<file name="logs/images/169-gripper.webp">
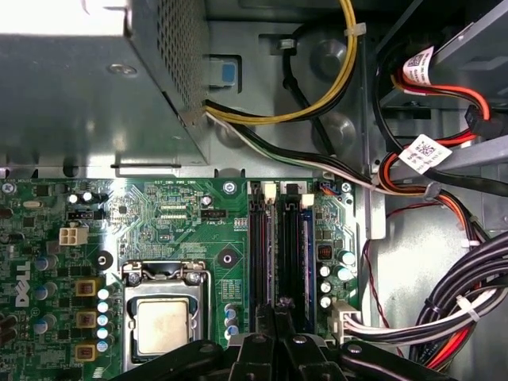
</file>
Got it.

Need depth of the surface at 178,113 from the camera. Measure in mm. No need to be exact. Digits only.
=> 101
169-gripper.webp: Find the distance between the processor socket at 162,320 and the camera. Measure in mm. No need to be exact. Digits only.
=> 183
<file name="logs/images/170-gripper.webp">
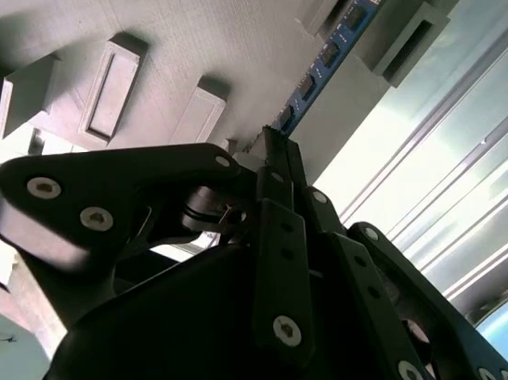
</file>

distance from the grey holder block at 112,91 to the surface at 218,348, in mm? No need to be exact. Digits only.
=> 158
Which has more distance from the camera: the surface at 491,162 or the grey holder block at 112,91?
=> surface at 491,162
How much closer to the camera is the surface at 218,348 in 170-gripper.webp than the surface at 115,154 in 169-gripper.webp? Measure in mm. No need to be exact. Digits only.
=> 97
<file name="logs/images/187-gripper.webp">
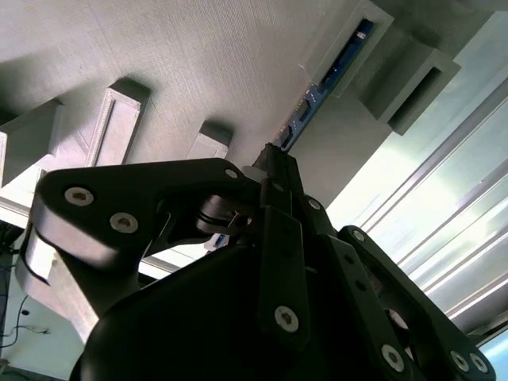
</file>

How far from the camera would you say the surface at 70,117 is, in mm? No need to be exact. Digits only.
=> 166
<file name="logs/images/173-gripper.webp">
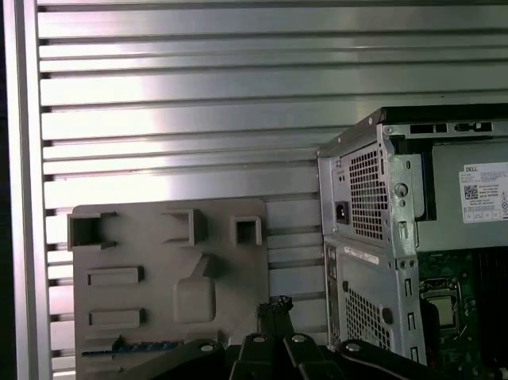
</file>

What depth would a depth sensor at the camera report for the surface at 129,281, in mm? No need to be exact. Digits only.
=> 341
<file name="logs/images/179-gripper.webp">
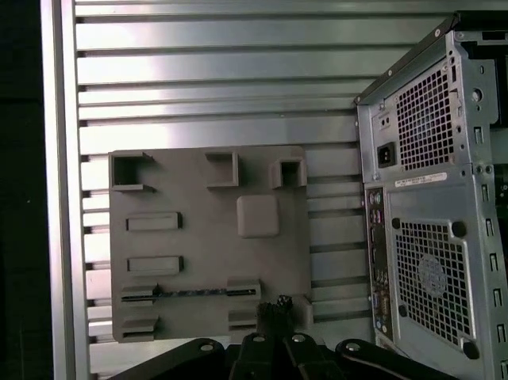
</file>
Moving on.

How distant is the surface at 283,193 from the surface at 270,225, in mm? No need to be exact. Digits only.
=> 146
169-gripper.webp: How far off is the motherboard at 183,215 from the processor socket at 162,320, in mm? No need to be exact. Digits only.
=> 63
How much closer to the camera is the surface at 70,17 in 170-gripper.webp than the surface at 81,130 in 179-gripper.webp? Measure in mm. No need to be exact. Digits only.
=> 172
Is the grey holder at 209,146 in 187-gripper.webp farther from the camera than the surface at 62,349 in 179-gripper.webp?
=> no
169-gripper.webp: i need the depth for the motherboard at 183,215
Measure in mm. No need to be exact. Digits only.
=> 193
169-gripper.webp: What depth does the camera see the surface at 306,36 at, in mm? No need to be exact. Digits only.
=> 214
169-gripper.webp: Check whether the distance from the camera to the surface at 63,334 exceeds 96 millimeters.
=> yes
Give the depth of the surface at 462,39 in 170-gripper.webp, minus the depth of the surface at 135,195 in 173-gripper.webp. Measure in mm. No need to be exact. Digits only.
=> -176
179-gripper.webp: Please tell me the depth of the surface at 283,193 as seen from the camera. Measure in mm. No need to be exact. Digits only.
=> 355
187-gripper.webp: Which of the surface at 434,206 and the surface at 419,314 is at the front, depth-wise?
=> surface at 419,314
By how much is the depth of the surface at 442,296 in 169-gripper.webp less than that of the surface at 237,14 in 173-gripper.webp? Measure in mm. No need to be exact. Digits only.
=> 228
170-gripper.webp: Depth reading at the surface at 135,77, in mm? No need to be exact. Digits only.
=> 188
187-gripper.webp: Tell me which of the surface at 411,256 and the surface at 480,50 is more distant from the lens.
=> surface at 411,256
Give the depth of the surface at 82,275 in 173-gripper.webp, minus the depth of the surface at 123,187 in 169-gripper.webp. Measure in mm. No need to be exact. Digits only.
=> 154
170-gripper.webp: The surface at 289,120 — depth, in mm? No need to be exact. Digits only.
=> 163
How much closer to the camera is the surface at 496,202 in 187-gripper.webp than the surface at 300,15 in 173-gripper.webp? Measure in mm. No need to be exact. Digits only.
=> 190
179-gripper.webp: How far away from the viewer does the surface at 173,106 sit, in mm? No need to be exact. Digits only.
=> 355
